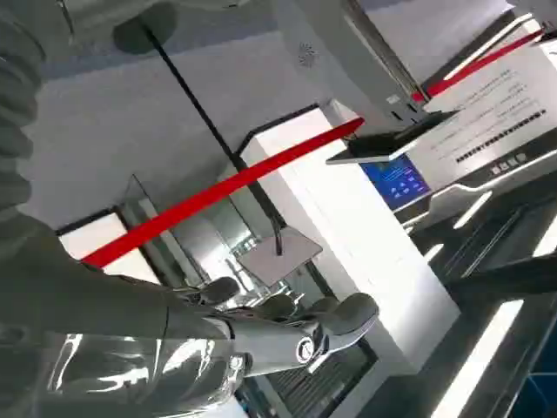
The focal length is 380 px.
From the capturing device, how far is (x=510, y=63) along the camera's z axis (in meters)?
5.64

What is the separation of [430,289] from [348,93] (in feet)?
9.62

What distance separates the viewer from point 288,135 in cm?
368.9

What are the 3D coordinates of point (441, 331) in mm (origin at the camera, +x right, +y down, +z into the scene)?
(1597, 1197, 3613)

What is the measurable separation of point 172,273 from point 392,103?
2.56 metres

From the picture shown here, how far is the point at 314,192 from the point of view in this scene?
357.6cm

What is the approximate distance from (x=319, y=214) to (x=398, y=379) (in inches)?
67.20

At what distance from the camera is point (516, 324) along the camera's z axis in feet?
9.35

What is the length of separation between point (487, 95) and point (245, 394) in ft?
18.78

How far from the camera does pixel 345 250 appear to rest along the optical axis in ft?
11.45

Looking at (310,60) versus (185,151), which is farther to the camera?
(185,151)

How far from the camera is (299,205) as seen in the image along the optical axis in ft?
11.58

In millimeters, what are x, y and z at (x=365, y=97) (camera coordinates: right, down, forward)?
(316, -403, 1348)

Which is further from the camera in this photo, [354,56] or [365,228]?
[365,228]

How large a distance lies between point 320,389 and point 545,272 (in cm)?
232.2

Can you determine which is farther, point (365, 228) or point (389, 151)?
point (365, 228)

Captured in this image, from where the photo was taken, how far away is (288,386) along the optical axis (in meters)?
3.30

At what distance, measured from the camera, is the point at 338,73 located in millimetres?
1388

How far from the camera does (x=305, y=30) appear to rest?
1.41 meters

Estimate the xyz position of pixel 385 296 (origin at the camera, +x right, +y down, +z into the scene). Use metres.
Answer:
(1.000, 0.821, 3.488)

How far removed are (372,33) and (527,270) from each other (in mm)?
2931
